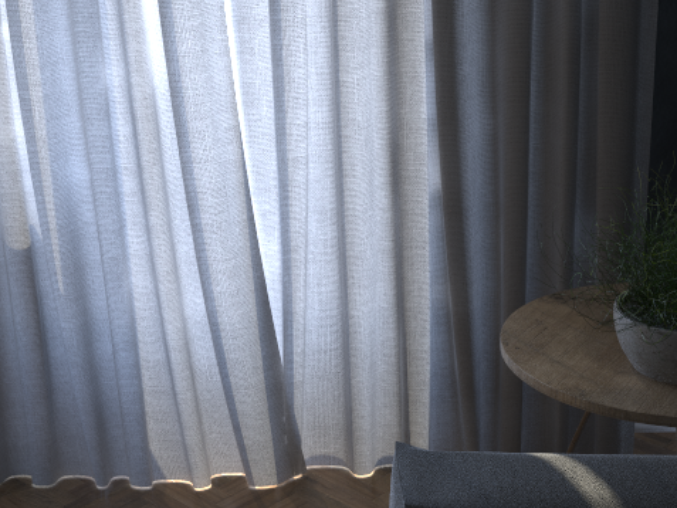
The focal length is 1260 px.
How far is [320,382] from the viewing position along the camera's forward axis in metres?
3.09

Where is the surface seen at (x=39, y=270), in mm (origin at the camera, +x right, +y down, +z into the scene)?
(-712, 40, 2946)

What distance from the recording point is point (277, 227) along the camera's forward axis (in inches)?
116

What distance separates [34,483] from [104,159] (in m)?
0.86

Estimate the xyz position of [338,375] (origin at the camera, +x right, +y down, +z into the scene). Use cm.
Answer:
(0, 29, 308)

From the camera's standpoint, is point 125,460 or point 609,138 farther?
point 125,460

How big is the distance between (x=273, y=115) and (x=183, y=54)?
257 mm

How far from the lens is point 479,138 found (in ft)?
9.47

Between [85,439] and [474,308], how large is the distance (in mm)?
984

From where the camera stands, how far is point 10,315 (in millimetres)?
2986

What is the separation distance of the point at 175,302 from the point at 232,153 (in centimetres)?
37

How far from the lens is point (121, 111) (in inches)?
110

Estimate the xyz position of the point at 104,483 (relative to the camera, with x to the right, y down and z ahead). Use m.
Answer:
(-0.57, 0.56, 3.07)

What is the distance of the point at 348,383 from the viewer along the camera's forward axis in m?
3.05

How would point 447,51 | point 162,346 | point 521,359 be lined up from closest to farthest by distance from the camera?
point 521,359 → point 447,51 → point 162,346

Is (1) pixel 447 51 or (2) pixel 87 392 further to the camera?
(2) pixel 87 392

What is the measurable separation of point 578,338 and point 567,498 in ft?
1.73

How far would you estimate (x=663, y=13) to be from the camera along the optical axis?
9.79ft

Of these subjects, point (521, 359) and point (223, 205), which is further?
point (223, 205)

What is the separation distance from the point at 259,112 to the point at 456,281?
60 centimetres

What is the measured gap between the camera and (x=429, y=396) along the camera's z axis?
3062mm

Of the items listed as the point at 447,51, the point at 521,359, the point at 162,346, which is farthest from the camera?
the point at 162,346

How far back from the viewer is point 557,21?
2.77 m
